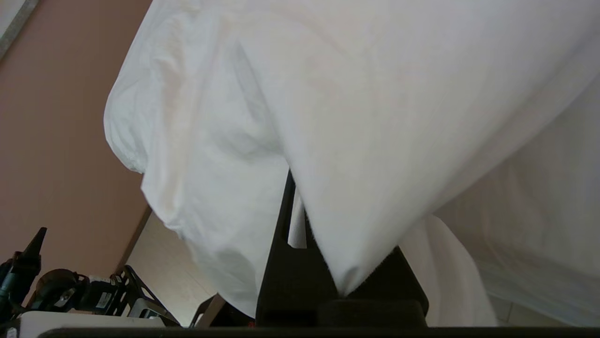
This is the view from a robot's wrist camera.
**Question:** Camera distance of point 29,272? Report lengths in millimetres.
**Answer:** 691 millimetres

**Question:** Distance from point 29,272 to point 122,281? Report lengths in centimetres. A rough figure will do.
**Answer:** 19 centimetres

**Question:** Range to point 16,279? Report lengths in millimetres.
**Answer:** 682 millimetres

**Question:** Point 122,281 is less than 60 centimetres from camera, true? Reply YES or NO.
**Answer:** NO

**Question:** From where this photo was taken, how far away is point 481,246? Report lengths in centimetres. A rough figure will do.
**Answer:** 26 centimetres

